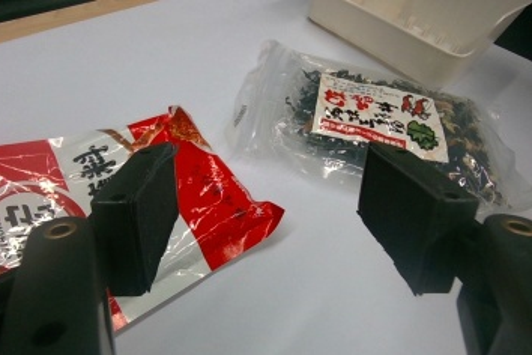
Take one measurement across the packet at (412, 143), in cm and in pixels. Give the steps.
True size ≈ 27.9 cm
Opposite edges: (239, 93), (519, 174)
Size in the image = √((519 - 239)² + (174 - 93)²) = 291 px
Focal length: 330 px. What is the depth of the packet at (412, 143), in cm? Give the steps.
Depth = focal length · true size / size in the image = 330 · 27.9 / 291 = 31.6 cm
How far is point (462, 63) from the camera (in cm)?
36.2
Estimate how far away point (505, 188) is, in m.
0.284
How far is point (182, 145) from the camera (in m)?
0.258
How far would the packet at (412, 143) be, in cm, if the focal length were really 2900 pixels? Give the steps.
Depth = focal length · true size / size in the image = 2900 · 27.9 / 291 = 278.0 cm
